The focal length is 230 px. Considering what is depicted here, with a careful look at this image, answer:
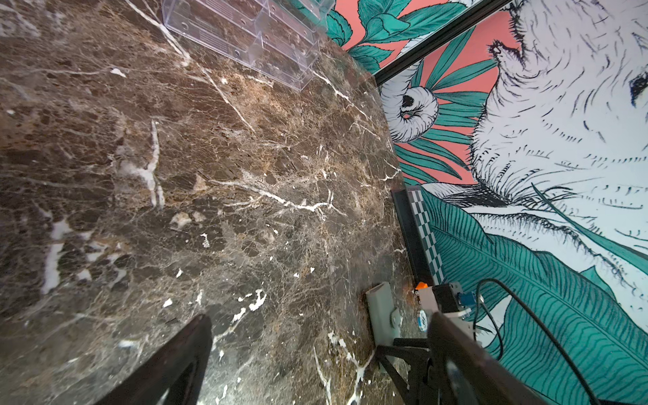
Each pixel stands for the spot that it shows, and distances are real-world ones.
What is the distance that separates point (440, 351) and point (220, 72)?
302 mm

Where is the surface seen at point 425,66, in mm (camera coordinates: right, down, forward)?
(337, -375, 706)

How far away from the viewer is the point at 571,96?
1.688ft

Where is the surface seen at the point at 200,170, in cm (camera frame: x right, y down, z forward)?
(-11.0, -2.2, 21.4)

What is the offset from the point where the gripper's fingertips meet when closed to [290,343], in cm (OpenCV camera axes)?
(-2.7, 9.3, 14.3)

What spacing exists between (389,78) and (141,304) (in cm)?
84.0

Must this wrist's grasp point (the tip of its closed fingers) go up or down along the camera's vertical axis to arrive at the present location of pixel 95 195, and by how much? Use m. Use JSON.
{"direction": "up", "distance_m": 0.051}

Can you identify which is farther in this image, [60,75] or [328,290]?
[328,290]

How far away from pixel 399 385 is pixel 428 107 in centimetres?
67.9

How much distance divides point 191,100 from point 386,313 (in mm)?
391

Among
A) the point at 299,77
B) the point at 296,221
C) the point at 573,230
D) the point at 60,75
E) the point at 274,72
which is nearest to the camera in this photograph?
the point at 60,75

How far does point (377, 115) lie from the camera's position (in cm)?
63.8

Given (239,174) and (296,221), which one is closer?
(239,174)

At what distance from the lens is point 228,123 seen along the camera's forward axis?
0.827 feet

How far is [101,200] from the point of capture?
0.511ft

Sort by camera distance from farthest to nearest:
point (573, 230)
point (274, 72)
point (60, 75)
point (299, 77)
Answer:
1. point (573, 230)
2. point (299, 77)
3. point (274, 72)
4. point (60, 75)

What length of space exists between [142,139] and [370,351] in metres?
0.372

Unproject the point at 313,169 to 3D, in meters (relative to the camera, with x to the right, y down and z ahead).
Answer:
(-0.006, -0.037, 0.348)

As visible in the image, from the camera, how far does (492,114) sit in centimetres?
60.5

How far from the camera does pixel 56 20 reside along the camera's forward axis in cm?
16.2

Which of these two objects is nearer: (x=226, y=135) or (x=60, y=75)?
(x=60, y=75)

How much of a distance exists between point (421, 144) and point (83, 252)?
0.770 meters

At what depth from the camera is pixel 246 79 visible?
11.48 inches

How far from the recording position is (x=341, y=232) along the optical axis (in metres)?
0.360

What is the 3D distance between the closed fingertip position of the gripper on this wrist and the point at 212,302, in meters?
0.135

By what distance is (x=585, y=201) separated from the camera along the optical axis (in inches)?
19.92

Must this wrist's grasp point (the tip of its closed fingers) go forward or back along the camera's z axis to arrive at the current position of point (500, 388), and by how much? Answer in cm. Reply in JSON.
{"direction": "back", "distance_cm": 3.5}
